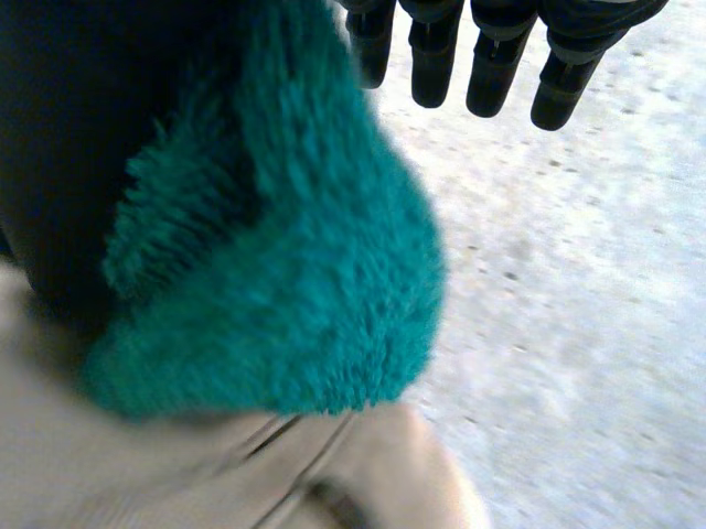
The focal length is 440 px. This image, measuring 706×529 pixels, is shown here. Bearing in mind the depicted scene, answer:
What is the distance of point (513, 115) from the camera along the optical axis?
0.513 m

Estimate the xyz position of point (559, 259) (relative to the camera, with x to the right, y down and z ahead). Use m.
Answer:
(0.237, -0.002, 0.487)

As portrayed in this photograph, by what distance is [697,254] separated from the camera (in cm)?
47.4

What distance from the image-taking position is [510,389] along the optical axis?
0.474 meters

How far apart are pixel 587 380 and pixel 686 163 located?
0.271 m

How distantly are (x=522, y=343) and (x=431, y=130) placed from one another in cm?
26.7

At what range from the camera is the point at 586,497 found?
0.453m

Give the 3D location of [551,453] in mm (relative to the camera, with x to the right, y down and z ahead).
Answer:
(216, 206, 461)

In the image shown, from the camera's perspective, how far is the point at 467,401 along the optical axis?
476mm

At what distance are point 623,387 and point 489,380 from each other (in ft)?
0.467

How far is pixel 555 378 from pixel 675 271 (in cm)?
17.8

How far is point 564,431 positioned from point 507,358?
0.312 feet

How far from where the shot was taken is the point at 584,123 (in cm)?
50.4

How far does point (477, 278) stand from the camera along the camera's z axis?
492 millimetres

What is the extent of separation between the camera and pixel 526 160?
505 mm

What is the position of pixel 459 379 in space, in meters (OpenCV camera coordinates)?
(0.122, 0.131, 0.480)

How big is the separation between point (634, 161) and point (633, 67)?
115 millimetres

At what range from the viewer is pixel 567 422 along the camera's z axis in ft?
1.522
